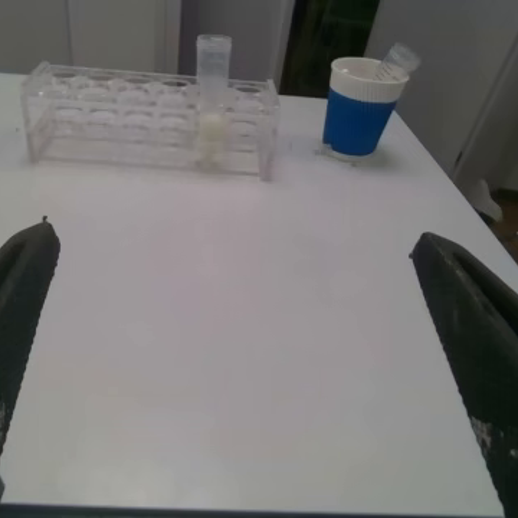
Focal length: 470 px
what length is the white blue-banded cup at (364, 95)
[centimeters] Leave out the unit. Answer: 10.3
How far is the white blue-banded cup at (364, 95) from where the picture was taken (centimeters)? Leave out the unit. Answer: 45.5
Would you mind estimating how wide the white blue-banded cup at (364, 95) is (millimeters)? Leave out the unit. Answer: 63
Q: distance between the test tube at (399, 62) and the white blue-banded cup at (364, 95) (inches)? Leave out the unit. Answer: 2.2
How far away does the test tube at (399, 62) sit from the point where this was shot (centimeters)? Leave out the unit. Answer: 46.7
